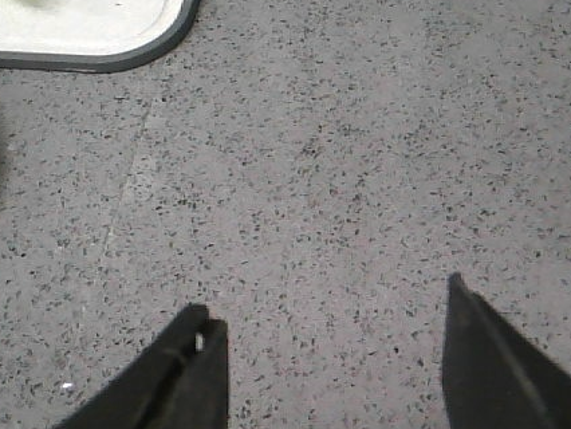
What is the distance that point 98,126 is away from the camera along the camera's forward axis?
333mm

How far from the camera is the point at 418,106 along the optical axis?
12.75 inches

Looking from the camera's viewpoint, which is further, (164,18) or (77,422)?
(164,18)

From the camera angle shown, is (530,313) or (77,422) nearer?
(77,422)

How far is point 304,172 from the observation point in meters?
0.308

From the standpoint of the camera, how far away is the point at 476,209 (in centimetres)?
28.9

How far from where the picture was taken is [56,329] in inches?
10.87

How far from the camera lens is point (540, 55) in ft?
1.102

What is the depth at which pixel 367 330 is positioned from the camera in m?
0.264

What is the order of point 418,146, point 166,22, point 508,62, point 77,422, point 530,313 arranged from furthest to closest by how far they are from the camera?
point 166,22, point 508,62, point 418,146, point 530,313, point 77,422

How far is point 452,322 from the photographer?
10.4cm

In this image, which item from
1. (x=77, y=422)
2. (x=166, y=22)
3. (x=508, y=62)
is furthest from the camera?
(x=166, y=22)

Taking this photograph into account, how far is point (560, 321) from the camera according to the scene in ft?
0.850

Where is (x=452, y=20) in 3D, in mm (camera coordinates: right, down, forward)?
(92, -107, 355)

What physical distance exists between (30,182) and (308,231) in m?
0.135

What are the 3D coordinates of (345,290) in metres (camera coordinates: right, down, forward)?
(0.025, 0.031, 0.274)

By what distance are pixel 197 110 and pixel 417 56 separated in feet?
0.389

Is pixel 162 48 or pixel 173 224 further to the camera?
pixel 162 48

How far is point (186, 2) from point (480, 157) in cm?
18.6

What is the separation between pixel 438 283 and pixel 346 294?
0.038 meters

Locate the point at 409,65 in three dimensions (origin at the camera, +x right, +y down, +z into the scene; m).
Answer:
(0.065, -0.078, 0.340)

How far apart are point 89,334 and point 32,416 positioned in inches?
1.36

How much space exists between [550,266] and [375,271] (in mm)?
72
